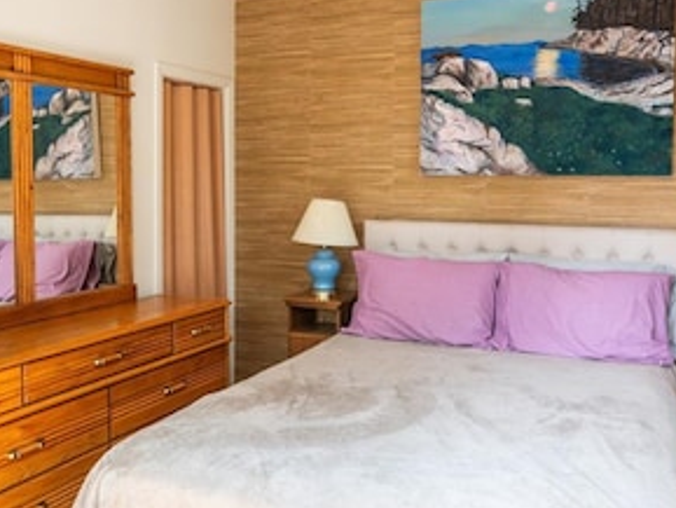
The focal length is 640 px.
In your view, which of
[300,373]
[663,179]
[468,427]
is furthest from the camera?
[663,179]

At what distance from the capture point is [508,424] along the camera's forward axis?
2.18 meters

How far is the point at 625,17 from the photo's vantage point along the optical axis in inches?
127

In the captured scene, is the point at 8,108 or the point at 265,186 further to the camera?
the point at 265,186

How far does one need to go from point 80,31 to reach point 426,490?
2.67 meters

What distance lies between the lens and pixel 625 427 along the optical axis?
2.15 m

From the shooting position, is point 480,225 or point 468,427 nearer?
point 468,427

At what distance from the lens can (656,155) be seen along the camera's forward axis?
3.26 meters

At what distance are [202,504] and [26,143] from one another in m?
1.92

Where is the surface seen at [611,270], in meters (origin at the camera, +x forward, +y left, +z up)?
(3.23, -1.39, -0.07)

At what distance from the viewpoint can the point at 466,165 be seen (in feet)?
12.1

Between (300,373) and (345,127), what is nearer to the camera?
(300,373)

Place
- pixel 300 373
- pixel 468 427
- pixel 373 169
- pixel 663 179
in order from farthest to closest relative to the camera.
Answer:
pixel 373 169
pixel 663 179
pixel 300 373
pixel 468 427

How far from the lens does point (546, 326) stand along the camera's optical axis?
10.1 feet

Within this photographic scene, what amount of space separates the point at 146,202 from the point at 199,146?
0.60 m

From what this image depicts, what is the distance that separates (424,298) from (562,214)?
3.09 ft

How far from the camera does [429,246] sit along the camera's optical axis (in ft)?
12.5

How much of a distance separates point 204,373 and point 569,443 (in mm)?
1965

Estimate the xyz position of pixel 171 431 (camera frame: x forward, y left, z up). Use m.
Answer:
(2.15, 0.52, -0.55)

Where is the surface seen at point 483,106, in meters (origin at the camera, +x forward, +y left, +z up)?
(3.59, -0.84, 0.86)

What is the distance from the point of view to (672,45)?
10.4 ft

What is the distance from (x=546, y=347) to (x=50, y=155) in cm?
251

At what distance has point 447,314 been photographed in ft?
10.6
